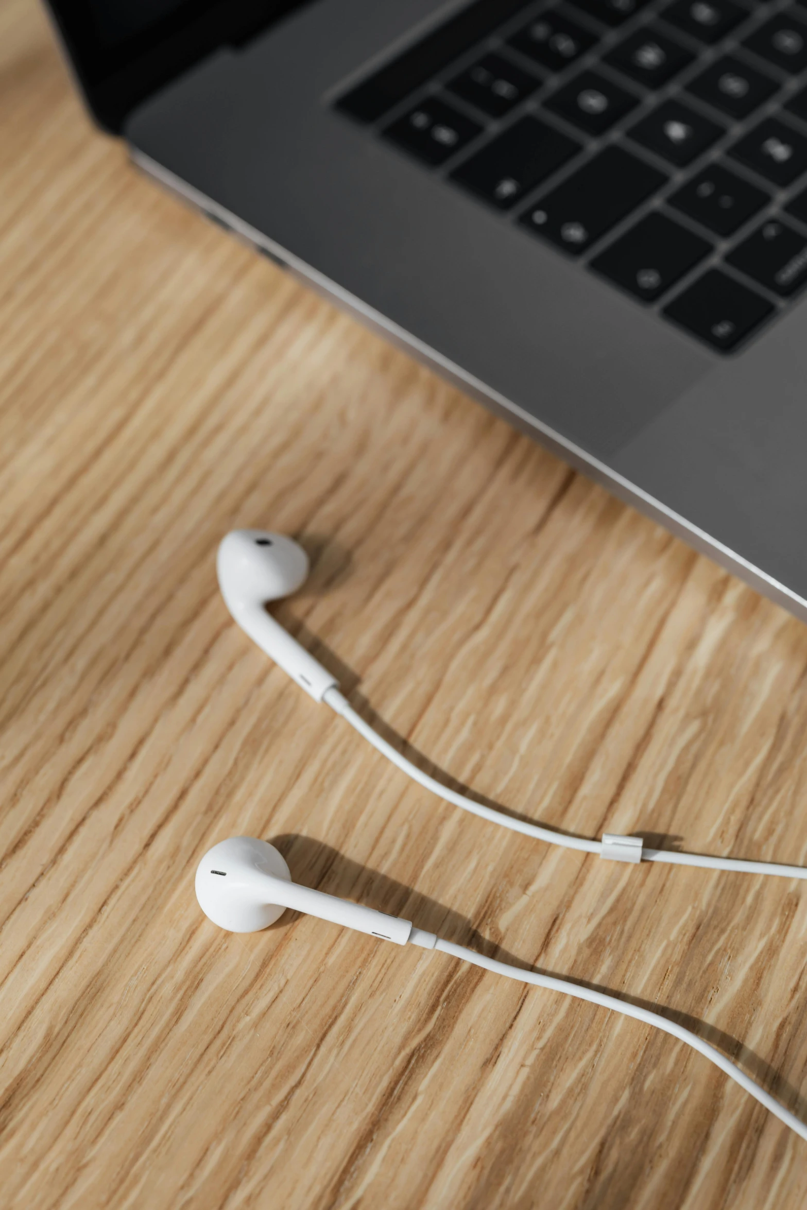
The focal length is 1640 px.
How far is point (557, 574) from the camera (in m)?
0.317
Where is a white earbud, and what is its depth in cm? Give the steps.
Location: (271, 889)
Endpoints: (196, 870), (409, 933)
Apparent size = √((409 - 196)² + (933 - 870)²) = 222 px
Physical size ≈ 3.7 cm
Depth = focal length · physical size / apparent size = 1640 · 3.7 / 222 = 27.3 cm
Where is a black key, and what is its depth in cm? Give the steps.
Location: (593, 200)
Endpoints: (536, 234), (648, 166)
Apparent size = √((648 - 536)² + (234 - 166)²) = 131 px
Physical size ≈ 2.7 cm
Depth = focal length · physical size / apparent size = 1640 · 2.7 / 131 = 33.8 cm
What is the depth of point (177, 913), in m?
0.283
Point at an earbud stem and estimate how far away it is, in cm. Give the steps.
Location: (329, 908)
Endpoints: (240, 876), (408, 934)
Apparent size = √((408 - 240)² + (934 - 876)²) = 178 px
Physical size ≈ 3.0 cm
Depth = focal length · physical size / apparent size = 1640 · 3.0 / 178 = 27.6 cm
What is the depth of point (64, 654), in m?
0.309
